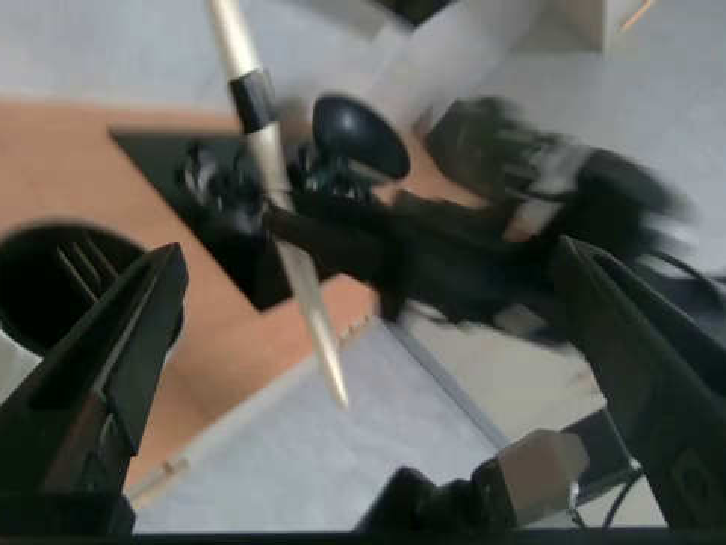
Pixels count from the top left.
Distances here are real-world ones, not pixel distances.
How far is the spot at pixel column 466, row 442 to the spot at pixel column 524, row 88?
~1.56 metres.
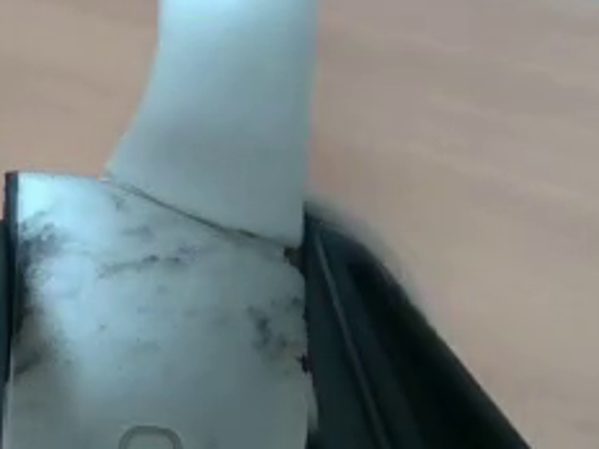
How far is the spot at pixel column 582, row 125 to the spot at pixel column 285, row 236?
~0.52 metres.
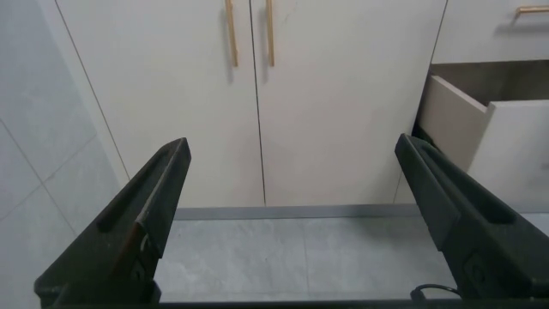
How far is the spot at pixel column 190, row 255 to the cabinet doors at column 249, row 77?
~0.60 metres.
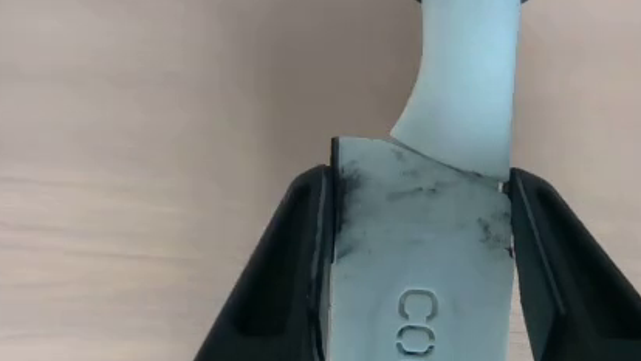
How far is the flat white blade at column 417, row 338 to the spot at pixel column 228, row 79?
~0.15 metres.
